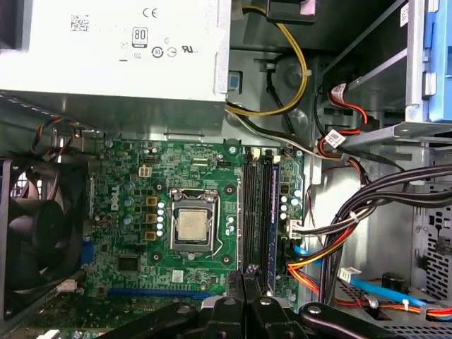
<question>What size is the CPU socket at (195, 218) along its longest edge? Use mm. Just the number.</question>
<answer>70</answer>
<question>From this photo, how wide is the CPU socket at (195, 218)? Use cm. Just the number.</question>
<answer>5</answer>
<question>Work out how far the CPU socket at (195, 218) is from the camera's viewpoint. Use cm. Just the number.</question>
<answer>30</answer>
